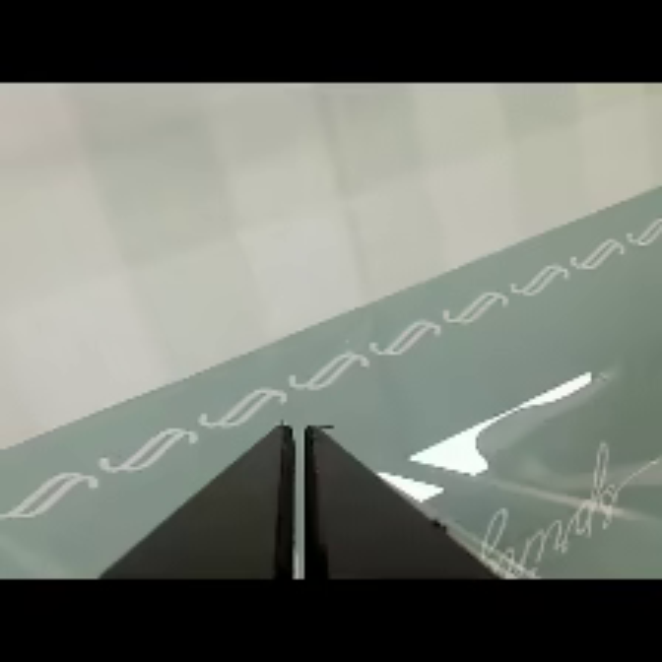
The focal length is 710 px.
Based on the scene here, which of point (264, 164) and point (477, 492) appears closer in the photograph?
point (264, 164)

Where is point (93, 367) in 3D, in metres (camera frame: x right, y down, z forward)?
(-0.066, 0.008, 0.218)

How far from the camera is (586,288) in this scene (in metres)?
0.312

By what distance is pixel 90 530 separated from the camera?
0.743 ft

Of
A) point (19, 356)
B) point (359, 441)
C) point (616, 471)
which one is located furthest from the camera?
point (616, 471)

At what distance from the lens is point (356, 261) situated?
0.836 feet

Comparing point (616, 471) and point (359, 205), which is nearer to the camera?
point (359, 205)

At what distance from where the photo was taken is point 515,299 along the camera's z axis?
0.294 metres

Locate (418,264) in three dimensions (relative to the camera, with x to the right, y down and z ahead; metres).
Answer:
(0.041, -0.029, 0.268)

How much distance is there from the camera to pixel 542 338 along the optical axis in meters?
0.305

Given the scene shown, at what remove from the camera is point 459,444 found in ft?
0.965

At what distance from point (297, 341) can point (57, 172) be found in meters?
0.095

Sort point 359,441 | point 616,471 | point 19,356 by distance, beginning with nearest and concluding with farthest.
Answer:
1. point 19,356
2. point 359,441
3. point 616,471

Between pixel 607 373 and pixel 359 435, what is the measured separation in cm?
13.5

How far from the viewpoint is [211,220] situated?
0.227 meters

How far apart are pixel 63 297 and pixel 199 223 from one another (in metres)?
0.048

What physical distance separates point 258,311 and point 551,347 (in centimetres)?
14.1

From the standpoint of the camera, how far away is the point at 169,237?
8.71 inches

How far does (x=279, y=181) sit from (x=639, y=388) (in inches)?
8.40

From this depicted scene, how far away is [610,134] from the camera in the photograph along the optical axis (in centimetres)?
30.2

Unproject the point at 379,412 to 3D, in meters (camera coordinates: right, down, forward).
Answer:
(0.027, 0.027, 0.272)

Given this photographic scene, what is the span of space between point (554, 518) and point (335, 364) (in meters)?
0.146
